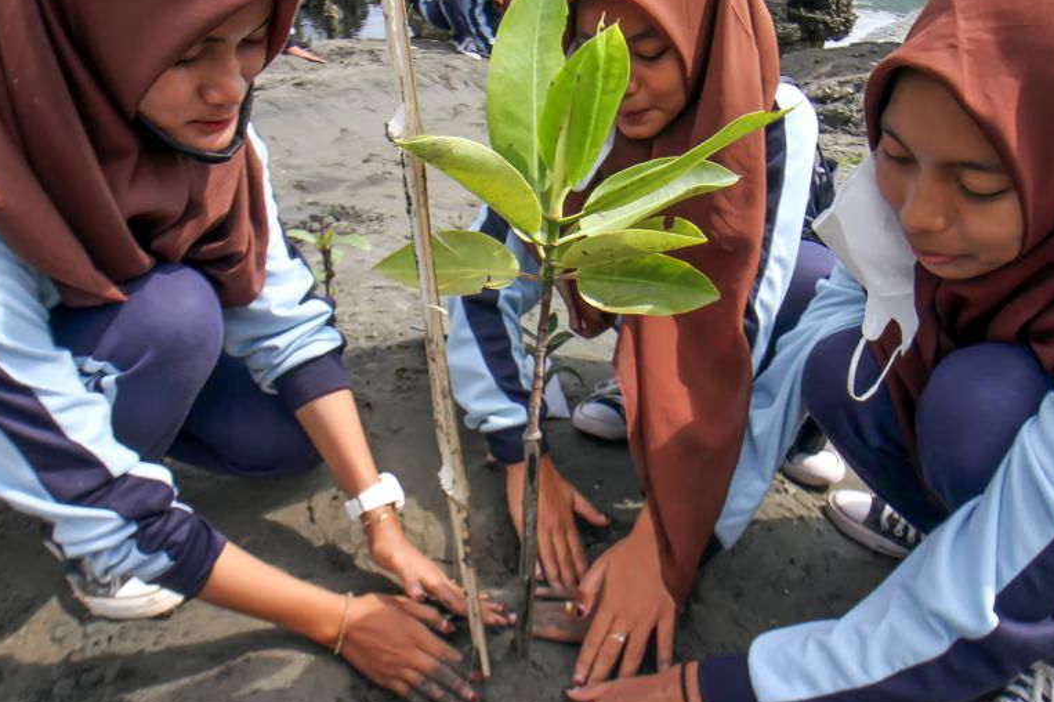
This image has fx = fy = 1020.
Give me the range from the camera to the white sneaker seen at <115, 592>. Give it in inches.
Looks like 37.1 in.
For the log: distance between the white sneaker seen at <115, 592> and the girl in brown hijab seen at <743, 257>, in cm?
69.0 cm or so.
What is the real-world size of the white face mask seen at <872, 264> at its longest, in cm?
Probably 21.2 cm.
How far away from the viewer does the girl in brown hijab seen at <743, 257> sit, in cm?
The camera is 106.4 cm from the girl in brown hijab seen at <743, 257>.
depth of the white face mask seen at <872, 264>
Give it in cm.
94.2 cm.
